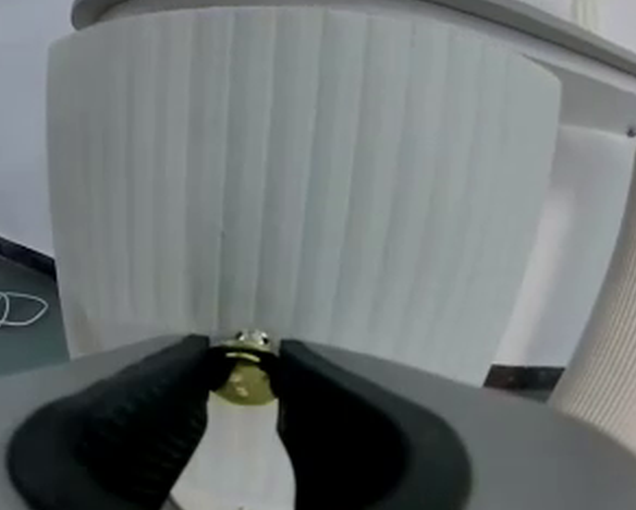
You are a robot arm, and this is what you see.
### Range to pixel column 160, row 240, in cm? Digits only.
11

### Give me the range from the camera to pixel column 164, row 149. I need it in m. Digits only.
0.10

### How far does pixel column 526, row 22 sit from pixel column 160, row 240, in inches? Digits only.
10

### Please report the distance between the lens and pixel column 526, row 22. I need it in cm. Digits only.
17

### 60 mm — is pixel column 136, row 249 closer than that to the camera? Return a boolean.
false

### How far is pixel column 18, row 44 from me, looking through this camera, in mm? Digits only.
697

